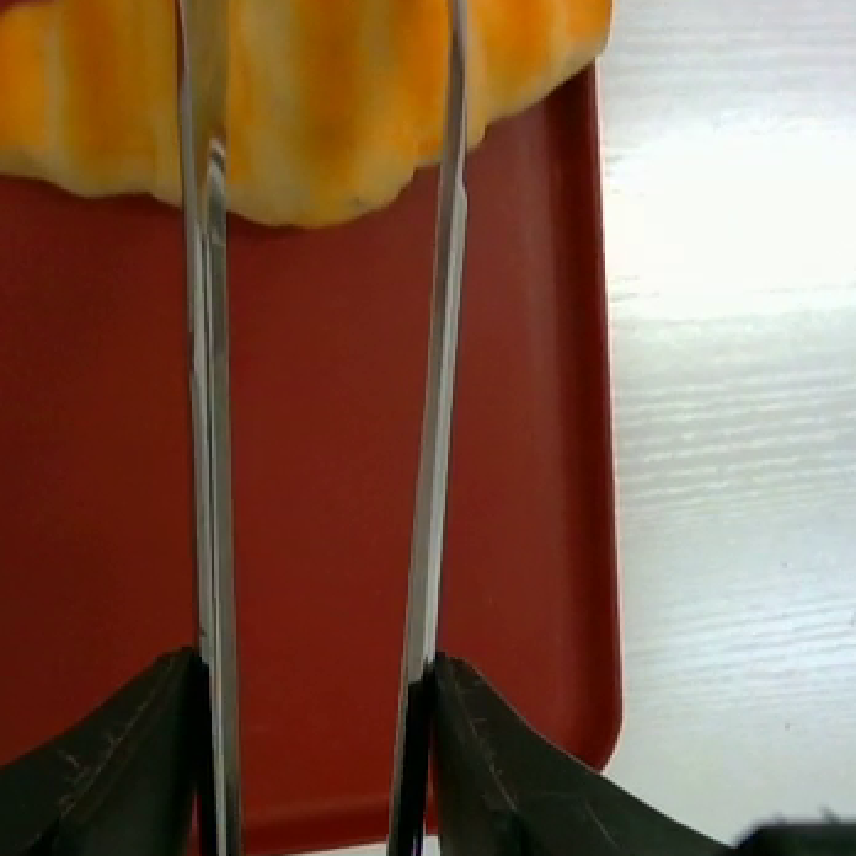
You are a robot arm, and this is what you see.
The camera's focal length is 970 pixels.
As the camera sees it, are both 'the gripper isn't right of the crescent croissant at (62,84)' and 'the crescent croissant at (62,84) isn't left of the gripper' true?
No.
Say someone nudges the crescent croissant at (62,84) straight toward the middle of the picture. Would it slide right or left?
Right.
